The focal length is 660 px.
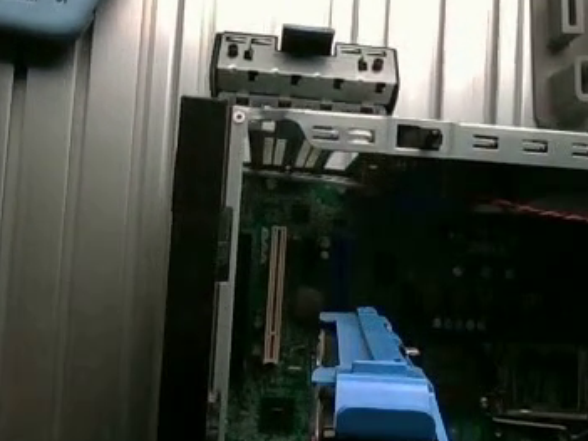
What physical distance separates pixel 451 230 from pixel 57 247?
10.16 inches

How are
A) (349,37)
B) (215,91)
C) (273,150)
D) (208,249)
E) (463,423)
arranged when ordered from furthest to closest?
(349,37)
(463,423)
(273,150)
(215,91)
(208,249)

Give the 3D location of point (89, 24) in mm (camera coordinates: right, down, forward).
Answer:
(-136, -131, 451)

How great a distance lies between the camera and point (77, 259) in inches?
17.34

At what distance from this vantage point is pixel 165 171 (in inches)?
17.59

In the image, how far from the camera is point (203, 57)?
0.454 meters

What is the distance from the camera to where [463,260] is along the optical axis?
43.2 centimetres

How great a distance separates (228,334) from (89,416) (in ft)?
0.683

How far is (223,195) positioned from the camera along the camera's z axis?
274 millimetres

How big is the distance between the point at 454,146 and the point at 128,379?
273 millimetres

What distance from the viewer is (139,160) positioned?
447 mm

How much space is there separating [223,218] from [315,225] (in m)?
0.162

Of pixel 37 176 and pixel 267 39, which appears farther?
pixel 37 176

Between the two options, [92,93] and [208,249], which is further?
[92,93]

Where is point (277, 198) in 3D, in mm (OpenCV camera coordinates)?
(-10, -14, 430)

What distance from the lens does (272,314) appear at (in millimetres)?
412

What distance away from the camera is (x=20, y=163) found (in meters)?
0.443

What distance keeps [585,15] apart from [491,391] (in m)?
0.269

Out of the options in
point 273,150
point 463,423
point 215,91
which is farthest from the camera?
point 463,423

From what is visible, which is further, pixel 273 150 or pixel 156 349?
pixel 156 349

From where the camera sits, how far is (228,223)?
0.275 m

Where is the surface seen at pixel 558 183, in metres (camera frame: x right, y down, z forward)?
(0.120, -0.017, 0.293)

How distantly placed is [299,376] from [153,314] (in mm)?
104
